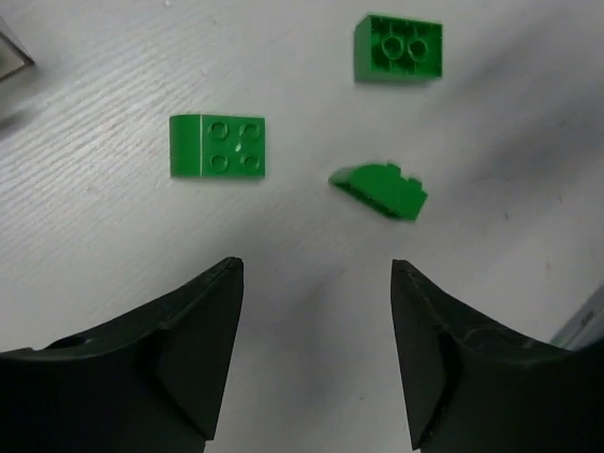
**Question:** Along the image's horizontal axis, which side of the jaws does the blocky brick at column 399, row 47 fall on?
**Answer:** right

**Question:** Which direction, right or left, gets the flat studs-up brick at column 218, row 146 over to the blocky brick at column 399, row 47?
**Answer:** right

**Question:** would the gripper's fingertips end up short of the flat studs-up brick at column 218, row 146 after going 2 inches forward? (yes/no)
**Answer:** yes

